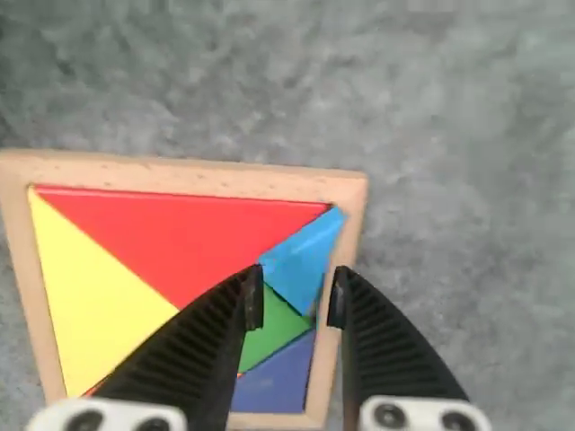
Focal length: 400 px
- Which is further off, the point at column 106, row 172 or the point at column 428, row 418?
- Seen from the camera, of the point at column 106, row 172 and the point at column 428, row 418 the further one is the point at column 106, row 172.
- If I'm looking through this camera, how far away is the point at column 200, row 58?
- The depth of the point at column 200, row 58 is 5.0 inches.
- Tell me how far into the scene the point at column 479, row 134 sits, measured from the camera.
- The z-distance from the camera to the point at column 479, row 134 is 5.6 inches.
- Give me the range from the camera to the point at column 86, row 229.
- In camera coordinates, the point at column 86, row 229 has a depth of 5.6 inches.
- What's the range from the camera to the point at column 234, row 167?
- The point at column 234, row 167 appears at a camera distance of 5.4 inches.
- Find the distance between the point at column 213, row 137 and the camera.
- The distance between the lens and the point at column 213, row 137 is 5.4 inches.
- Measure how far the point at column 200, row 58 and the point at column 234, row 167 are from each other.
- The point at column 200, row 58 and the point at column 234, row 167 sit about 1.4 inches from each other.
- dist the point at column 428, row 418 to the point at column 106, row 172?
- The Euclidean distance from the point at column 428, row 418 to the point at column 106, row 172 measures 4.6 inches.
